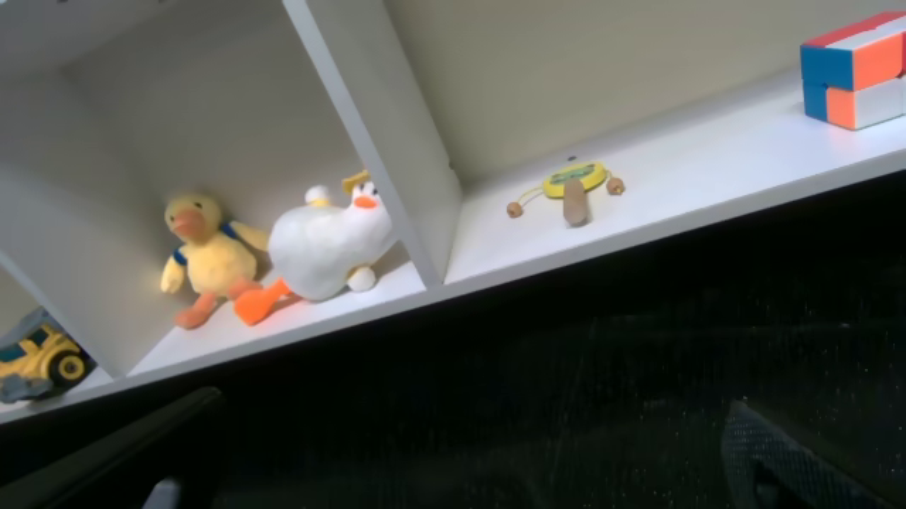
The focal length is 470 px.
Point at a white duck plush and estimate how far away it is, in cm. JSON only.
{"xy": [331, 241], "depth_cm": 34.9}
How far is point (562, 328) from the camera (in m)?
0.369
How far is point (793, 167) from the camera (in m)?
0.273
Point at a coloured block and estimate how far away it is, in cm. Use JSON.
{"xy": [859, 108], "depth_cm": 27.4}
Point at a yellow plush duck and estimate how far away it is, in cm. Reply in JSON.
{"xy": [213, 256], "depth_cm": 45.4}
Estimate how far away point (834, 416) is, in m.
0.236
